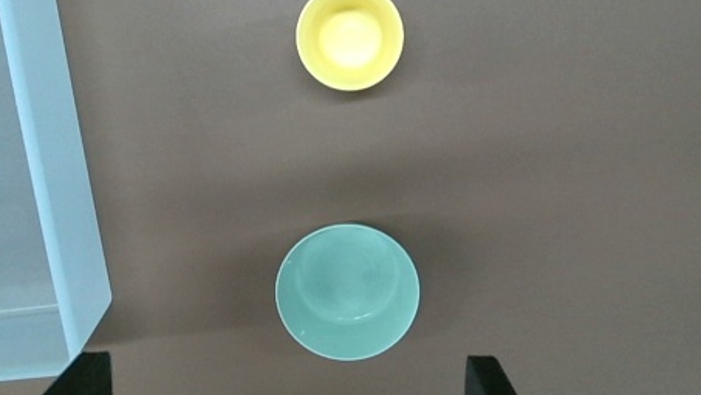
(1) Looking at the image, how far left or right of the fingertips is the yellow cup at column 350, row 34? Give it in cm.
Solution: Best guess: 2.7 cm to the right.
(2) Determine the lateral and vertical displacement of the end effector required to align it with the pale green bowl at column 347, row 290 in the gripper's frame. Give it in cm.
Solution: It's 2.6 cm to the right and 11.1 cm down.
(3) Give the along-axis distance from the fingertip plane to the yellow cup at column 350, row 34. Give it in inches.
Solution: The yellow cup at column 350, row 34 is 13.9 in ahead.
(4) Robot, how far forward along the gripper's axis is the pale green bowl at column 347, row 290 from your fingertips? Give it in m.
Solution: The pale green bowl at column 347, row 290 is 0.380 m ahead.
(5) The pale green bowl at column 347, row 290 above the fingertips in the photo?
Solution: Yes.
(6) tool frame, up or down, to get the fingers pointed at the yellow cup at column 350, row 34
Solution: In the tool frame, the vertical direction toward the yellow cup at column 350, row 34 is up.
